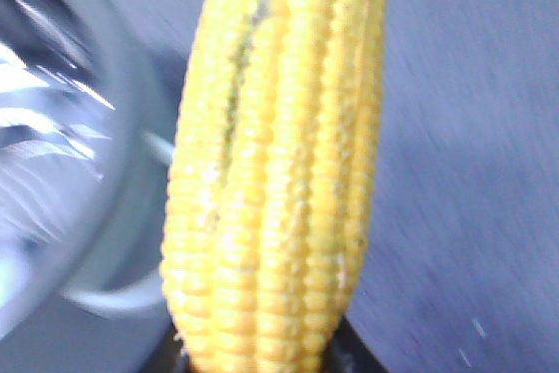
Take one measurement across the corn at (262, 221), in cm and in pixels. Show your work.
True size ~ 3.8 cm
Edge pixels: (168, 212), (366, 232)
Size in pixels = sqrt((366 - 168)**2 + (232 - 212)**2) = 199 px
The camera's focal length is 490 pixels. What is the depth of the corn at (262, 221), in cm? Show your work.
Depth = focal length * true size / size in pixels = 490 * 3.8 / 199 = 9.4 cm
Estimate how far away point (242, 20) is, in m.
0.091
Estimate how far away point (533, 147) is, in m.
0.319
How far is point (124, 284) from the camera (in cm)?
18.2
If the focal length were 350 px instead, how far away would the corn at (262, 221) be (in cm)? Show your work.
Depth = focal length * true size / size in pixels = 350 * 3.8 / 199 = 6.7 cm
